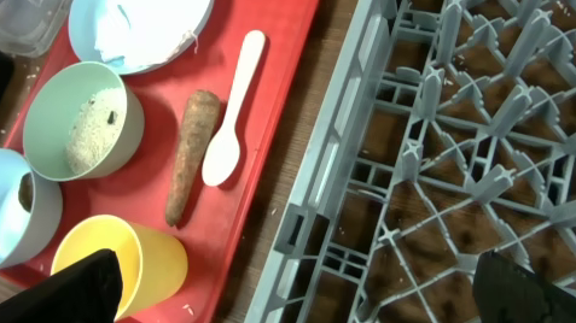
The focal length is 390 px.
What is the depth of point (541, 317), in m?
0.070
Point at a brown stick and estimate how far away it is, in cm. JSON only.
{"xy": [202, 107], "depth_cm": 35.5}
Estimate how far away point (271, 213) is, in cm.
33.7
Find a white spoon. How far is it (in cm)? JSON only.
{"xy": [221, 157], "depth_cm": 35.5}
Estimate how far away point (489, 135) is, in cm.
29.8
